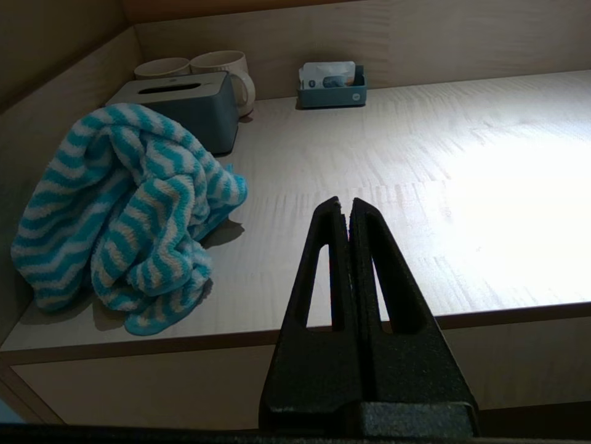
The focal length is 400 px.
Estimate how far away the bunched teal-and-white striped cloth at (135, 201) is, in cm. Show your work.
Physical span ≈ 15.8 cm
Edge pixels: (98, 298), (168, 118)
Span in pixels = √((168 - 98)² + (298 - 118)²) = 193 px
Distance = focal length · physical span / span in pixels = 400 · 15.8 / 193 = 32.7 cm
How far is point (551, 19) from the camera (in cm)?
66.7
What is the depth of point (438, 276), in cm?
35.4
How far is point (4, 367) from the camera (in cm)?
34.2
